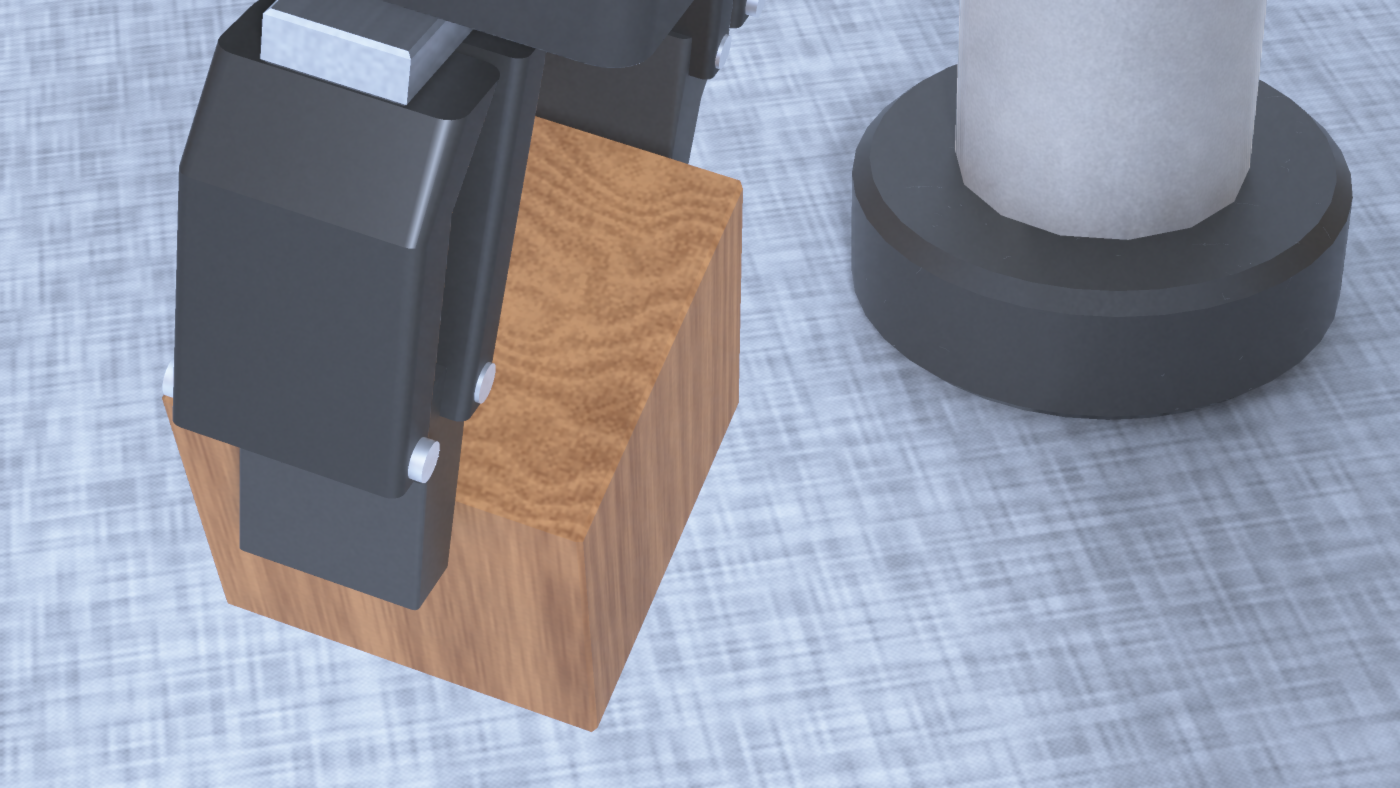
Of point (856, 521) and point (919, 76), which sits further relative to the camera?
point (919, 76)

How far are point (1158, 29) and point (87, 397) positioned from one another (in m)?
0.254

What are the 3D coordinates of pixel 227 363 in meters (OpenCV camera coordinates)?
(-0.047, -0.003, 0.292)

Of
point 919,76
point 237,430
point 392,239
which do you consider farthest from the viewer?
point 919,76

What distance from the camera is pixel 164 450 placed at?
2.122 ft

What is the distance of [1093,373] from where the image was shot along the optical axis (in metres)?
0.635

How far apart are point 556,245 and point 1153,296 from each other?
1.004 ft

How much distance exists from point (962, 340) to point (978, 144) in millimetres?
45

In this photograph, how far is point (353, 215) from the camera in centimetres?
27.6

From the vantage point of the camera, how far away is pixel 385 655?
0.371 m

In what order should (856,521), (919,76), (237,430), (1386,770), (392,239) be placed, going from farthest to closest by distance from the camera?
(919,76), (856,521), (1386,770), (237,430), (392,239)

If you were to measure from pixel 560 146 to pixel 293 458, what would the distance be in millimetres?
69

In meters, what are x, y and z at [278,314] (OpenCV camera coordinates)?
(-0.041, -0.008, 0.286)

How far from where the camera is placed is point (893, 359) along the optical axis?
0.667 meters

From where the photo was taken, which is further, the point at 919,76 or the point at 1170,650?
the point at 919,76

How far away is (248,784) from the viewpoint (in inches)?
22.12

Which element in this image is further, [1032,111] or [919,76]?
[919,76]

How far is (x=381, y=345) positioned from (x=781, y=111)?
1.573ft

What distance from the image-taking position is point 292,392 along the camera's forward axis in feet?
0.955

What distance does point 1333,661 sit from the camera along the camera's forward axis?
0.582 meters

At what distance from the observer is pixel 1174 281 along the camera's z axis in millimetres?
628

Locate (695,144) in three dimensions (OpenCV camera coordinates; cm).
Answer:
(-0.1, -6.4, 74.3)

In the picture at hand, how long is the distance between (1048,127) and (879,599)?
0.111 metres
